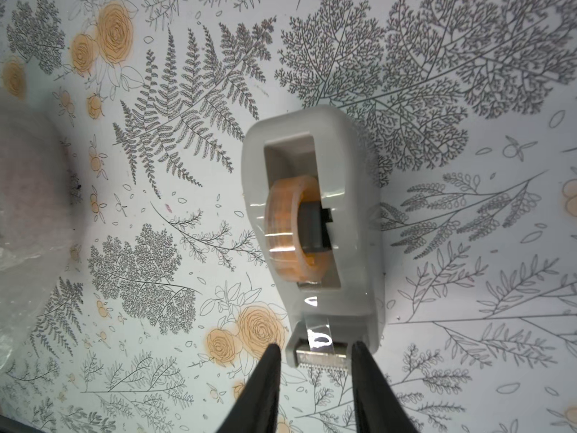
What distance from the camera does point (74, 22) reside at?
218 millimetres

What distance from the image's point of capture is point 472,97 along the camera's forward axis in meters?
0.108

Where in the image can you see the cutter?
[322,358]

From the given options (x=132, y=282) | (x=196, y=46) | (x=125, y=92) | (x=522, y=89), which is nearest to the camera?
(x=522, y=89)

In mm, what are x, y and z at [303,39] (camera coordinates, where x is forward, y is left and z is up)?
(139, -9, 95)

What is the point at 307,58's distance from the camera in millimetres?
140

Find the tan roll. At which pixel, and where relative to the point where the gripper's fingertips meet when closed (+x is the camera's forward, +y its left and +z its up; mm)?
(288, 231), offset (0, 10, 46)

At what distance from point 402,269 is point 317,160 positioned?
0.265 feet

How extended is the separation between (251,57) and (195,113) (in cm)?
5.5

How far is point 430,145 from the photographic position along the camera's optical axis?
11.8 centimetres

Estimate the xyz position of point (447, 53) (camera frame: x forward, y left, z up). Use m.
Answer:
(0.110, -0.077, 0.073)

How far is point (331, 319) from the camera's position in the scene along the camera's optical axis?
0.114m

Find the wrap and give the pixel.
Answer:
[0,224]

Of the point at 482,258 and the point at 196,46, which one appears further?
the point at 196,46

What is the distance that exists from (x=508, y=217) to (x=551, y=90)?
5.4cm

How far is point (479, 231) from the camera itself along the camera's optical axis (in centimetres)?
11.3

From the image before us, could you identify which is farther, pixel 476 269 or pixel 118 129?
pixel 118 129

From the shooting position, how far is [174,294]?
0.212 m

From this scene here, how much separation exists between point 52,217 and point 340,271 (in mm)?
250

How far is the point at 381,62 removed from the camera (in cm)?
12.3
